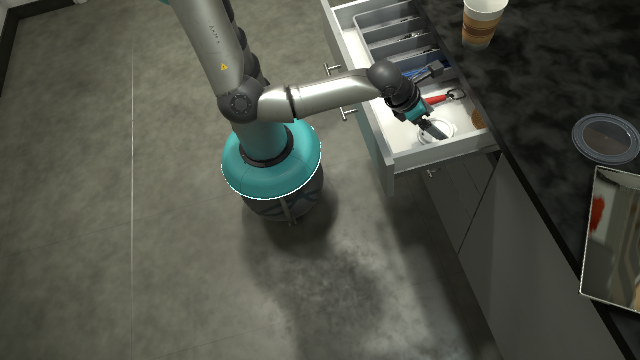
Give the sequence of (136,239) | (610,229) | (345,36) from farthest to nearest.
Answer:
(136,239), (345,36), (610,229)

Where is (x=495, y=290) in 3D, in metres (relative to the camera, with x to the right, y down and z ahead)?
(0.498, 0.313, 1.167)

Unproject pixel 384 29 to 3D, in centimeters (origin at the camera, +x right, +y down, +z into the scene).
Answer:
(17.8, -41.6, 113.7)

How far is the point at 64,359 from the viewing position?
1549mm

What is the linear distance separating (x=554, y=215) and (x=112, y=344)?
5.124ft

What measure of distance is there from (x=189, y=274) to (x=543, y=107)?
138.4 centimetres

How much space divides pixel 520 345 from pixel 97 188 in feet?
6.030

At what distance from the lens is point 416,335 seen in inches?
56.16

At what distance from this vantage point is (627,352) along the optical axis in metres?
0.597

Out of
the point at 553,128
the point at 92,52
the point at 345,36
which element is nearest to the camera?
the point at 553,128

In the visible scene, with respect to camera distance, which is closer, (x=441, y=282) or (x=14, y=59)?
(x=441, y=282)

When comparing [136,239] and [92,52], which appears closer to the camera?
[136,239]

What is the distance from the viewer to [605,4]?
0.936 metres

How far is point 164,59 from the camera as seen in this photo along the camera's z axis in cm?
234.6

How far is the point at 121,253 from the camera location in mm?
1746

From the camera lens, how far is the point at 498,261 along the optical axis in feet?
3.562

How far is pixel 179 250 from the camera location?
1717 millimetres

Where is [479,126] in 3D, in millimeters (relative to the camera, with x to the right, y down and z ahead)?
(377, -126, 973)

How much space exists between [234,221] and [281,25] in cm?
123.2

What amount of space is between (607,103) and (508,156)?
0.225 m

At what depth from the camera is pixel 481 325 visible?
141.5cm

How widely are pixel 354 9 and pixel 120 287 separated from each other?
4.542 feet

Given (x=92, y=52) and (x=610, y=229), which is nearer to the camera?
(x=610, y=229)
